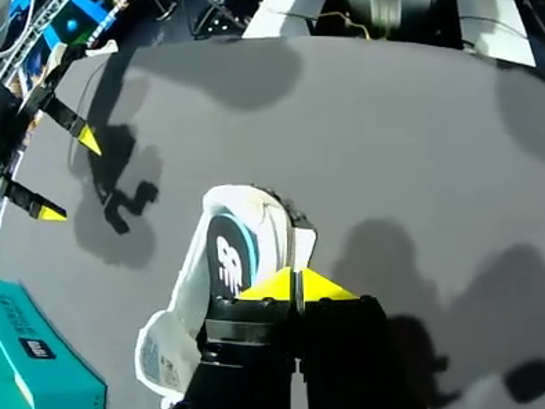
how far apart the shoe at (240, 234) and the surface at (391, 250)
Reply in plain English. About 0.151 m, straight-line.
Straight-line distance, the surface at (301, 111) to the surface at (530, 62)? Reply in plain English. The distance is about 0.640 m.
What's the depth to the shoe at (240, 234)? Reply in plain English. About 0.225 m from the camera.
